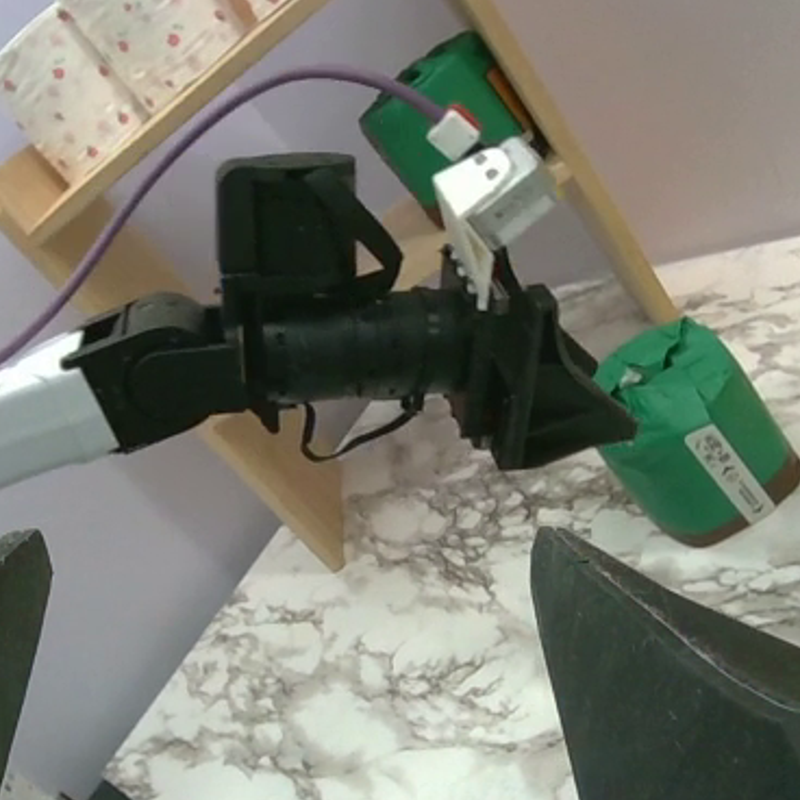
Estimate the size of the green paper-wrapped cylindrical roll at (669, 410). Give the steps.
Actual span ≈ 14.6 cm
Edges: (625, 344), (746, 524)
Span in the image = sqrt((746 - 625)^2 + (524 - 344)^2) = 217 px
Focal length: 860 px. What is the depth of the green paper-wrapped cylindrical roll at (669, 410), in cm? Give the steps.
Depth = focal length * actual span / span in the image = 860 * 14.6 / 217 = 57.9 cm
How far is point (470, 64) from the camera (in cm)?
64.3
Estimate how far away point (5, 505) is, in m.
0.853
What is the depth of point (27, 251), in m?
0.691
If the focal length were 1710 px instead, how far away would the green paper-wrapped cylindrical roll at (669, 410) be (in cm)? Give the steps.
Depth = focal length * actual span / span in the image = 1710 * 14.6 / 217 = 115.1 cm
